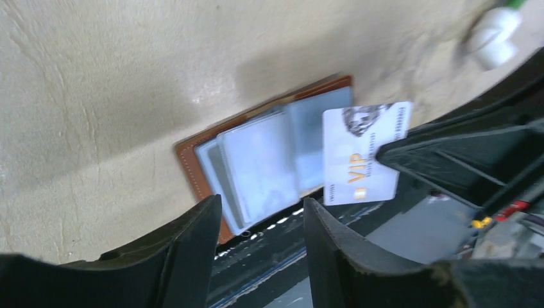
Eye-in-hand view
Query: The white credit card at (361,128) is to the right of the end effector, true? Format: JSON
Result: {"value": true}
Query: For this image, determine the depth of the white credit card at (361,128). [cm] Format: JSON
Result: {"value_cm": 17.8}
